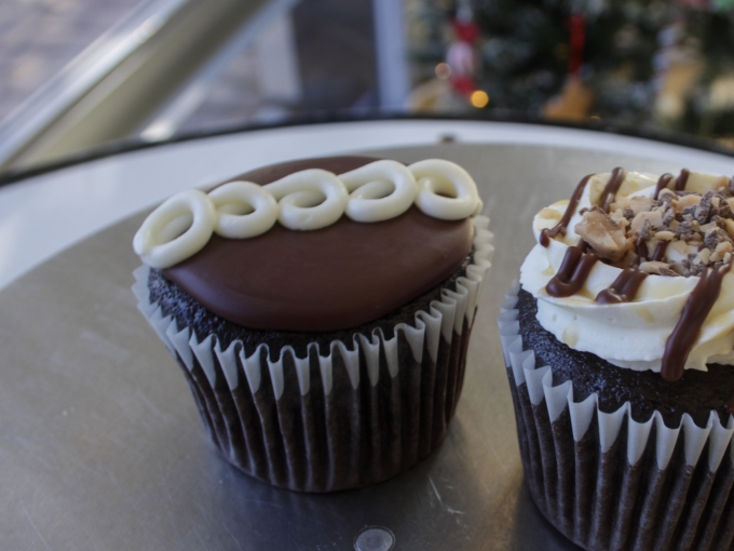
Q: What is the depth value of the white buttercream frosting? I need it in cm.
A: around 27.0 cm
